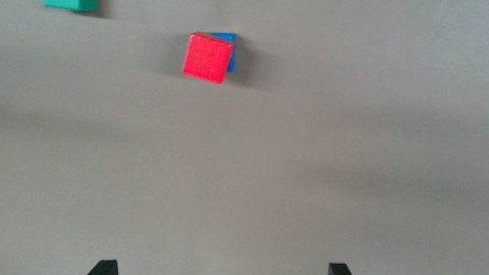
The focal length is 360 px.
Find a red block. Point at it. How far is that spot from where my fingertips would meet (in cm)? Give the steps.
Where the fingertips would meet: at (227, 271), depth ≈ 16.4 cm
Red block: at (208, 52), depth ≈ 42.2 cm
Forward = object depth - fingertip depth = 42.2 - 16.4 = 25.8 cm
Right of the fingertips ≈ -3.9 cm
Down from the fingertips ≈ -16.6 cm
Straight-line distance = √(forward² + right² + down²) = √(25.8² + (-3.9)² + (-16.6)²) = 30.9 cm
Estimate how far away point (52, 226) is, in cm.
63.1
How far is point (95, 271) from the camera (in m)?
0.137
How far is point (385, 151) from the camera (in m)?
0.546
